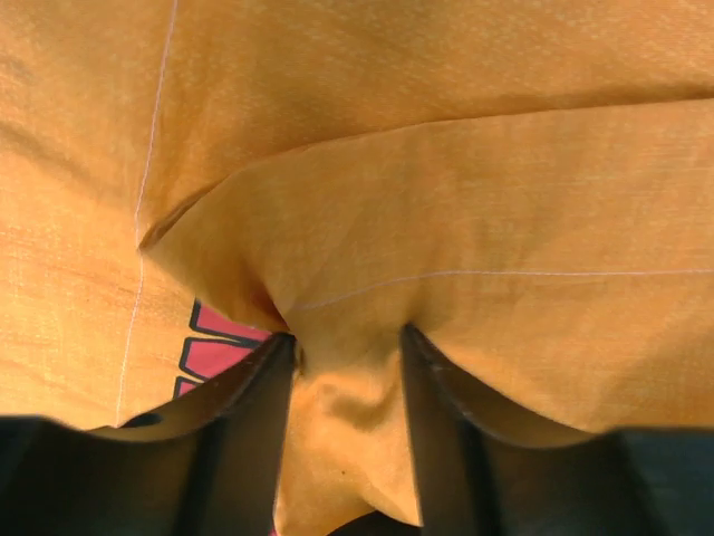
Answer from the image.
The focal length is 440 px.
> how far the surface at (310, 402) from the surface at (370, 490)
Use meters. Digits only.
0.052
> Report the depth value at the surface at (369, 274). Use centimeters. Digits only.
12.1
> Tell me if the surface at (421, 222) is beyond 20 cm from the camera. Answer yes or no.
No
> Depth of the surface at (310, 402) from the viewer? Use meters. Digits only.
0.157
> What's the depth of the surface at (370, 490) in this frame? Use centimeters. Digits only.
17.8
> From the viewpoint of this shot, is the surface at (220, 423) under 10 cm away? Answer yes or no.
Yes
